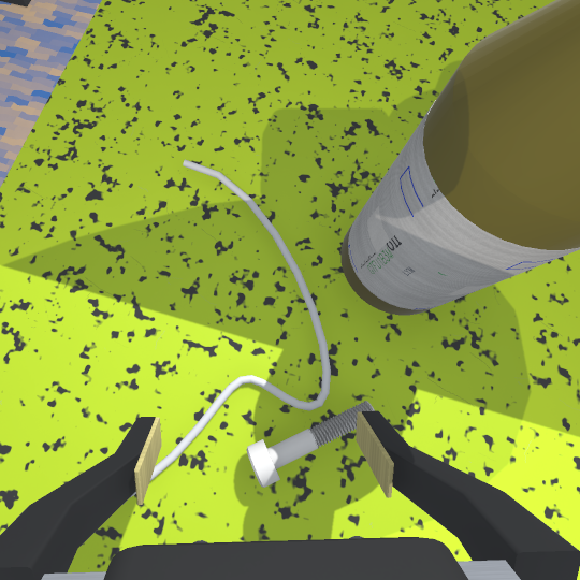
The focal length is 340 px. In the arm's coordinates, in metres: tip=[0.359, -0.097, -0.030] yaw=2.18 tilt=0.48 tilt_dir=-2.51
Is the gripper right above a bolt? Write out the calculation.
Bolt: pixel (301, 444)
Going straight down, the gripper lands at: (256, 421)
Error right in the picture ≈ 0.020 m
Error up in the picture ≈ -0.009 m
Picture right, in the arm's axes = (cos(yaw), sin(yaw)) = (cos(2.18), sin(2.18)) = (-0.572, 0.820)
Picture up, in the arm's axes = (-sin(yaw), cos(yaw)) = (-0.820, -0.572)
Move = error right * picture right + error up * picture up = 0.020 * (-0.572, 0.820) + (-0.009) * (-0.820, -0.572) = (-0.004, 0.022) m
Target = tip + move = (0.359, -0.097) + (-0.004, 0.022) = (0.355, -0.075) m
Length of the move = sqrt((-0.004)^2 + 0.022^2) = 0.022 m
Lined up (within 0.02 m)? 0.022 >= 0.02, so no
